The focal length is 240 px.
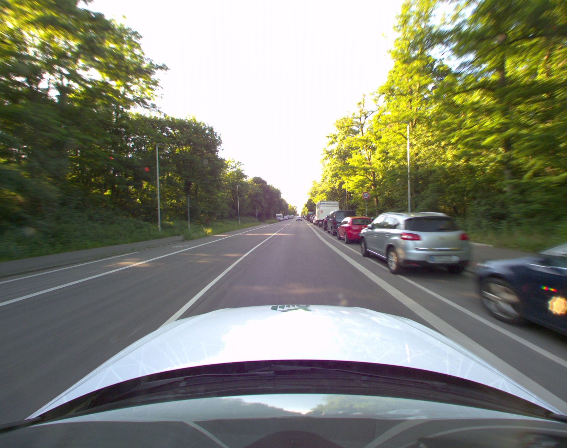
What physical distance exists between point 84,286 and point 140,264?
2867 millimetres

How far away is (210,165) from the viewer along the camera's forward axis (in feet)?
106

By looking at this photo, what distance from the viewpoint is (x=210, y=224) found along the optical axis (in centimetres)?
3674

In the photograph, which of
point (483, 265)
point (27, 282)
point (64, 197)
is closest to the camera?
point (483, 265)

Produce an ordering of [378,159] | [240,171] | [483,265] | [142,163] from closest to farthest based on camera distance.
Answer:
[483,265] → [378,159] → [142,163] → [240,171]

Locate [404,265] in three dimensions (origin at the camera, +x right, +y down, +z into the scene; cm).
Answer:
(294, 98, 583)

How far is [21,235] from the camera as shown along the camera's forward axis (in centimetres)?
1185

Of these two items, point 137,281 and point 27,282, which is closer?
point 137,281

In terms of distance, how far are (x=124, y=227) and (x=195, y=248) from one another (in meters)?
10.1

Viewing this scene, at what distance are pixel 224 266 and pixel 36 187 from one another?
35.5 ft

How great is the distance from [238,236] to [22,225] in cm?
1241

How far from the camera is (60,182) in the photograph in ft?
54.1

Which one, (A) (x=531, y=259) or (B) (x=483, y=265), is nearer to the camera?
(A) (x=531, y=259)

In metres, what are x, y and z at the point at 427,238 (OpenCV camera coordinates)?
(3.43, 0.34, 5.65)

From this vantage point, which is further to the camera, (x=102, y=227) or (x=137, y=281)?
(x=102, y=227)

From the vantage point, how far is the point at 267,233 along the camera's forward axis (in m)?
22.4

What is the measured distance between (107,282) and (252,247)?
663 centimetres

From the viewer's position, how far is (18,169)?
10.2 metres

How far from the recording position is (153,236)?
2021 centimetres

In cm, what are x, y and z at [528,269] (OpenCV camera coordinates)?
(318, 58, 308)

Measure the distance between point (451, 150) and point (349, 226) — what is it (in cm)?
1096

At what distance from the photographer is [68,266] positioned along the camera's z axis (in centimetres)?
960

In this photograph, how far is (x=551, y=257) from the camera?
9.31 feet
